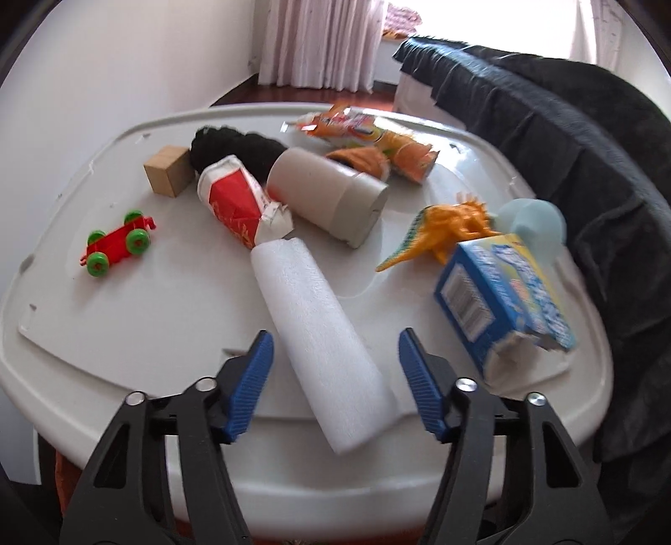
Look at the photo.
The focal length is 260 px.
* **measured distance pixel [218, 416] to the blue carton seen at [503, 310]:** 5 inches
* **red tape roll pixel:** can't see any red tape roll
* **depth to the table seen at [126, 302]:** 5 inches
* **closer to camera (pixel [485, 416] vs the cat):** not in view
